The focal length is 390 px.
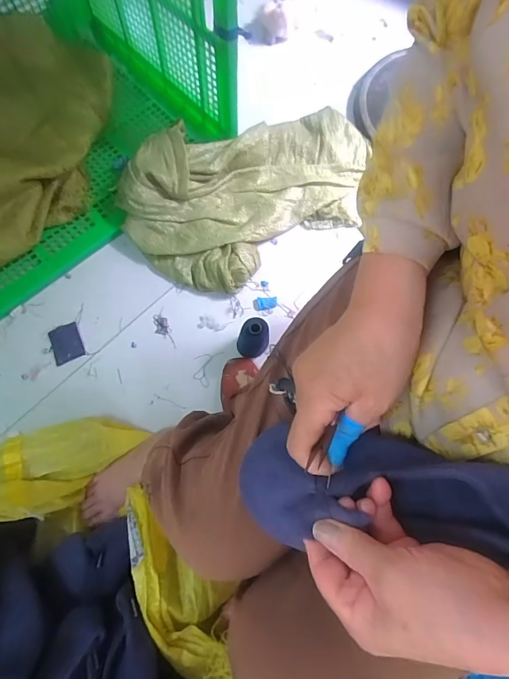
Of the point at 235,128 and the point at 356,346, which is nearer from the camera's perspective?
the point at 356,346

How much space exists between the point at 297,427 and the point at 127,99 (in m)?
1.023

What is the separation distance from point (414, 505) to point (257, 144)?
0.846m

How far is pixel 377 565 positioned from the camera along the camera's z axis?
0.750 ft

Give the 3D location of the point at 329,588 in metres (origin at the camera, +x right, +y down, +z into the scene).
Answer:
(0.048, 0.158, 0.249)

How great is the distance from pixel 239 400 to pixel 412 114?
59.3cm

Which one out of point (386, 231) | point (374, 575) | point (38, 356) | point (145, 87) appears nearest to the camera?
point (374, 575)

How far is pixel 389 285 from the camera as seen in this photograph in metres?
0.254

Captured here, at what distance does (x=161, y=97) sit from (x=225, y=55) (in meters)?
0.310

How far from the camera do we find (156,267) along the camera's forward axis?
86.8 cm

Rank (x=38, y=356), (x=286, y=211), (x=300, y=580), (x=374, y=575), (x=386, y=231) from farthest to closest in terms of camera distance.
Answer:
(x=286, y=211), (x=38, y=356), (x=300, y=580), (x=386, y=231), (x=374, y=575)

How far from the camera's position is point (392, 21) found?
111.8 cm

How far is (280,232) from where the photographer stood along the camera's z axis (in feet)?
2.960

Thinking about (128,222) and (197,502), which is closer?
(197,502)

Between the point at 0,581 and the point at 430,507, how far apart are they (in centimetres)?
67.0

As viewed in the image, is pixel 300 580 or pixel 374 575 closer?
pixel 374 575

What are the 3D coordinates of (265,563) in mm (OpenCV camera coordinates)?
(9, 187, 329)

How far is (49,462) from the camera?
66.5cm

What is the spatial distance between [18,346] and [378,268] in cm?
79.8

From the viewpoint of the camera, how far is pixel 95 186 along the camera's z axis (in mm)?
927

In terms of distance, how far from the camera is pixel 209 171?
2.904ft

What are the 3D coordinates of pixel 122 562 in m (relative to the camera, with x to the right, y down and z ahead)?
(-0.208, 0.350, 0.616)

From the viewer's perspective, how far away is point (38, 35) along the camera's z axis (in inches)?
35.25
